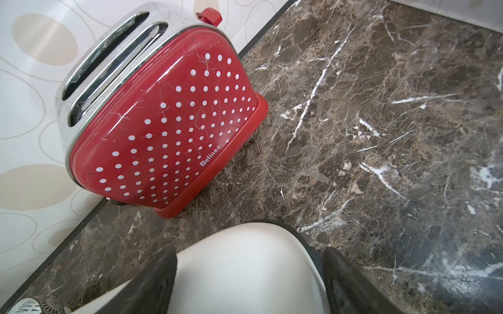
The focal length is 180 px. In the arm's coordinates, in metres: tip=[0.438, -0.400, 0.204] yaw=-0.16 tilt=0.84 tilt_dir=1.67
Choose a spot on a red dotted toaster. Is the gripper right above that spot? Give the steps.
Red dotted toaster: at (161, 108)
Spot straight below the gripper: (284, 234)
Error right in the image ≈ -0.111 m
Error up in the image ≈ 0.128 m
Image right, in the arm's axes = (cos(yaw), sin(yaw)) = (cos(-0.16), sin(-0.16)) = (0.987, -0.159)
Image up, in the arm's axes = (-sin(yaw), cos(yaw)) = (0.159, 0.987)
Move = error right × image right + error up × image up = -0.111 × (0.987, -0.159) + 0.128 × (0.159, 0.987) = (-0.089, 0.144) m
Target = tip + move = (0.438, -0.400) + (-0.089, 0.144) = (0.349, -0.256) m
Distance to move = √((-0.089)² + 0.144²) = 0.169 m
Lined up (within 0.02 m)? 0.169 ≥ 0.02, so no
